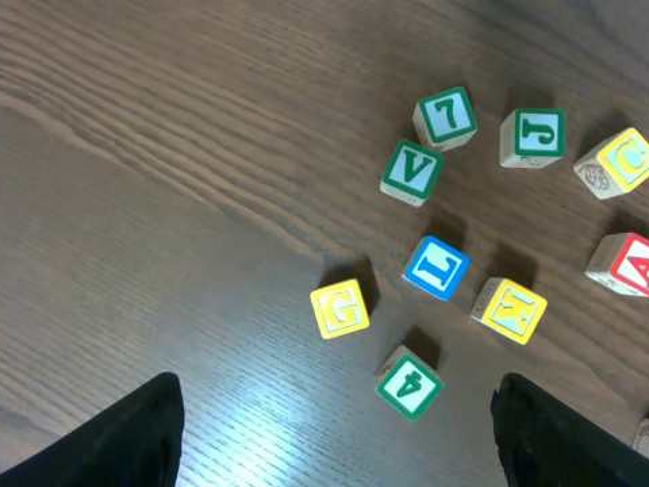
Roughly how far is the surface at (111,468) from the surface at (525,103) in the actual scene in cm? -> Approximately 31.1 cm.
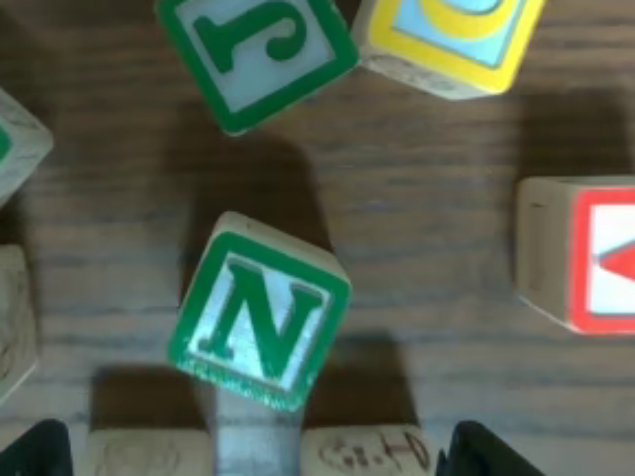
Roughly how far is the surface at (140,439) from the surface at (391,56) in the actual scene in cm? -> Approximately 10.5 cm.
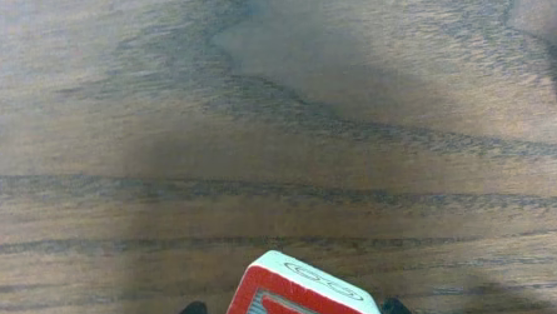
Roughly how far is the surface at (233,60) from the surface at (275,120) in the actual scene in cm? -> Approximately 2.2 cm.
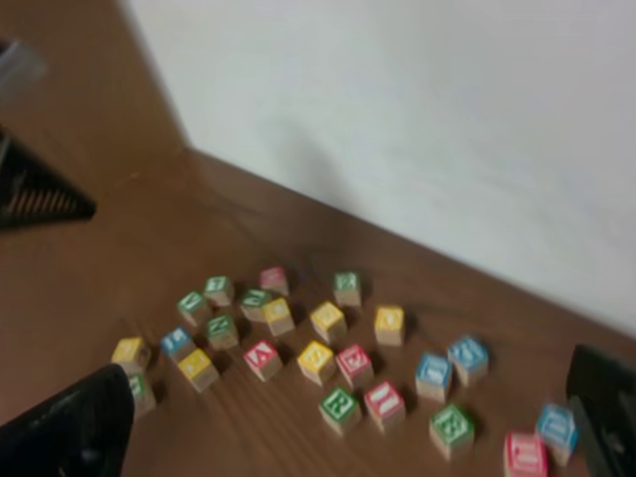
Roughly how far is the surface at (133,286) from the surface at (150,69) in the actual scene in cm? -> Approximately 48.7 cm.
